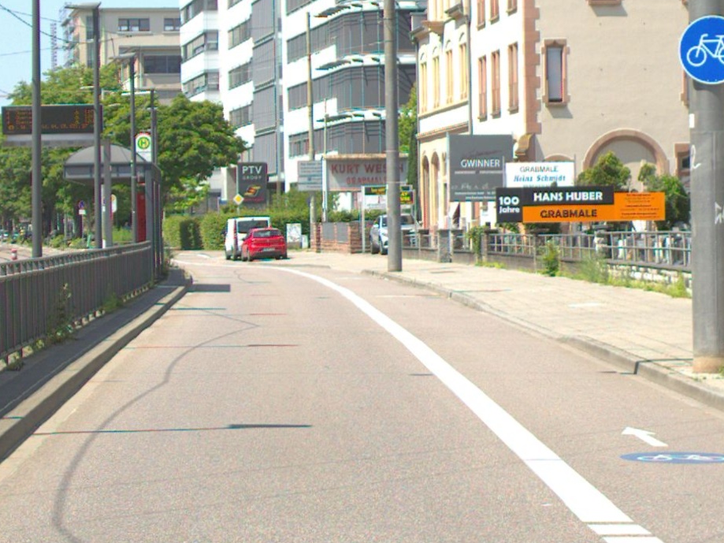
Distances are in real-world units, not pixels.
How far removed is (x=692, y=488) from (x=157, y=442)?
4322mm

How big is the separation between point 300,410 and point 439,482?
572 cm

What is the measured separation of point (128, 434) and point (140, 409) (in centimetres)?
259

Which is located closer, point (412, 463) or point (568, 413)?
point (412, 463)

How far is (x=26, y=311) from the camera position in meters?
24.7

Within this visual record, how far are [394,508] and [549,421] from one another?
640 cm

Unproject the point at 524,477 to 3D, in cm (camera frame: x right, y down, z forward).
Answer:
(96, 122, 1606)

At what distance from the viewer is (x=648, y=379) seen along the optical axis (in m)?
25.6

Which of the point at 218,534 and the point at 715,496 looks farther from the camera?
the point at 715,496

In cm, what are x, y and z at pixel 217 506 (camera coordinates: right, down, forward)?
(-77, 124, 1436)

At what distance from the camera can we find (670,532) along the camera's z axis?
1301cm

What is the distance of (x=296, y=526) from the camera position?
43.4 feet

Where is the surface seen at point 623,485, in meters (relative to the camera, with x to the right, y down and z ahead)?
(1.51, 1.23, 15.63)

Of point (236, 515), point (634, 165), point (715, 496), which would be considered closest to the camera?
point (236, 515)

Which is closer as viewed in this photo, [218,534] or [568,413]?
[218,534]

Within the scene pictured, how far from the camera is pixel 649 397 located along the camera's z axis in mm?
23084

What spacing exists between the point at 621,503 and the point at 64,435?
560 cm

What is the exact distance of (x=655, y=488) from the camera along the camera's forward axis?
1561 cm

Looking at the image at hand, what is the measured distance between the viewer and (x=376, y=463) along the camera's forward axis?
1693 centimetres

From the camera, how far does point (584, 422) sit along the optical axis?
66.8 feet

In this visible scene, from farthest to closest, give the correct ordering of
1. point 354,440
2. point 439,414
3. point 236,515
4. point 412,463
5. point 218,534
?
point 439,414 → point 354,440 → point 412,463 → point 236,515 → point 218,534

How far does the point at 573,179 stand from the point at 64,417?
59.3m

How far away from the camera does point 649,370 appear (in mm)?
26688
